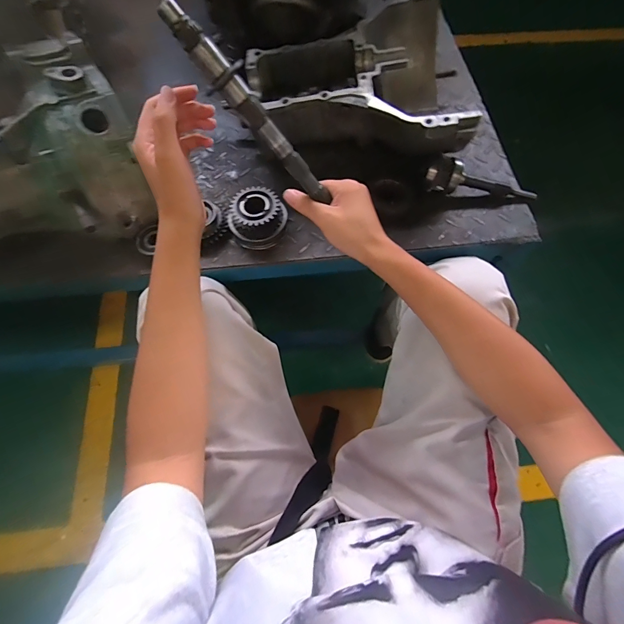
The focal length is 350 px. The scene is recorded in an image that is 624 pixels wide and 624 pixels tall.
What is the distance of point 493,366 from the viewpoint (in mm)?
341

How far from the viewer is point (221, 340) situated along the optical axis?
1.285 feet

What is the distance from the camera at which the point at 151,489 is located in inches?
11.64

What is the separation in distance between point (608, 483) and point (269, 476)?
1.069ft

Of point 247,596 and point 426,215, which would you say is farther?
point 426,215

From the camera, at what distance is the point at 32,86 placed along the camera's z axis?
413 mm

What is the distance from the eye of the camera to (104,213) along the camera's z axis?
45.1 centimetres

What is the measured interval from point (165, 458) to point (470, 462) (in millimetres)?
327

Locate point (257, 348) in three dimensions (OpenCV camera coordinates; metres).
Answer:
(-0.069, 0.046, 0.451)

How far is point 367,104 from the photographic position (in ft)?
1.390

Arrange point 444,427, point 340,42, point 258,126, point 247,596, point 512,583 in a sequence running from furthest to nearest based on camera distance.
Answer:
point 340,42
point 444,427
point 258,126
point 247,596
point 512,583

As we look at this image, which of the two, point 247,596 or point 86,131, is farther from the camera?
point 86,131

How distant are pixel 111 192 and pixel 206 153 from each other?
0.181 metres

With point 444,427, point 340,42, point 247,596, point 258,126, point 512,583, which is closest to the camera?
point 512,583

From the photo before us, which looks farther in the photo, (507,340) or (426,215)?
(426,215)

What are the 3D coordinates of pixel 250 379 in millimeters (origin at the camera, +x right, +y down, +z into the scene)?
(-73, 79, 421)

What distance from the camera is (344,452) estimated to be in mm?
516

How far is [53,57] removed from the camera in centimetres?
41.4

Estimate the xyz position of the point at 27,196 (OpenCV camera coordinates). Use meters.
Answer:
(-0.368, -0.151, 0.449)

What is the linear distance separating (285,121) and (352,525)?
1.663 ft

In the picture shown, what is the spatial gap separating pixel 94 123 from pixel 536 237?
604 mm

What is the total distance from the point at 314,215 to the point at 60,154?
31.7 cm

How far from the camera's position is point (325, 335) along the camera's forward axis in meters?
1.031
